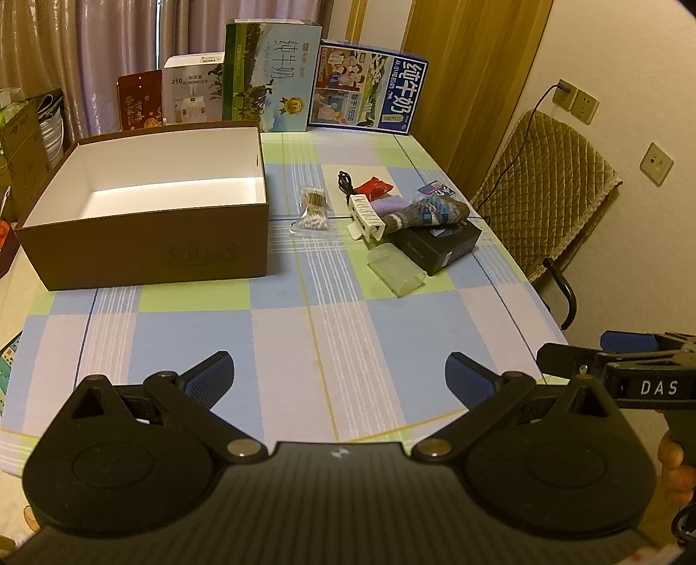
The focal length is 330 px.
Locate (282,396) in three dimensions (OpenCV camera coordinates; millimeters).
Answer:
(-61, 123, 317)

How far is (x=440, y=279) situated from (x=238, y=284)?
291 millimetres

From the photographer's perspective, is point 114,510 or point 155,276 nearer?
point 114,510

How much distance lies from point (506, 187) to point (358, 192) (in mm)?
711

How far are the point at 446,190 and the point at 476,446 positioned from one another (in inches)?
24.04

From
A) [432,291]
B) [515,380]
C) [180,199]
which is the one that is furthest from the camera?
[180,199]

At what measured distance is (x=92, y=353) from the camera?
0.291m

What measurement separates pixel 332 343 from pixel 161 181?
0.429 metres

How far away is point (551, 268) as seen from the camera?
602mm

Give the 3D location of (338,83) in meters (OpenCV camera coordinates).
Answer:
(-0.007, -0.470, 0.689)

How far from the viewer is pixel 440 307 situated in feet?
1.442

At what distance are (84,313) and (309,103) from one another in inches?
24.98

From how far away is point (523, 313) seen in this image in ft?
1.504

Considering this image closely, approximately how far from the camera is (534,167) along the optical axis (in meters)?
0.871

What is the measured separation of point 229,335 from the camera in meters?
0.354

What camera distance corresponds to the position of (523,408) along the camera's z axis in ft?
0.248

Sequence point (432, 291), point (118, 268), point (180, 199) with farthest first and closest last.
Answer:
point (180, 199) → point (432, 291) → point (118, 268)

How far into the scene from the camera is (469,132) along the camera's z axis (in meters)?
0.997

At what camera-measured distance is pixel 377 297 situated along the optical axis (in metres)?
0.433

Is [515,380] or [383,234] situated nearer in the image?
[515,380]

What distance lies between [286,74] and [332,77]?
0.125 metres

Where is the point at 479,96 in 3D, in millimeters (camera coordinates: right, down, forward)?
(461, -601, 890)

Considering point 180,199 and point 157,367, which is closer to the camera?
point 157,367
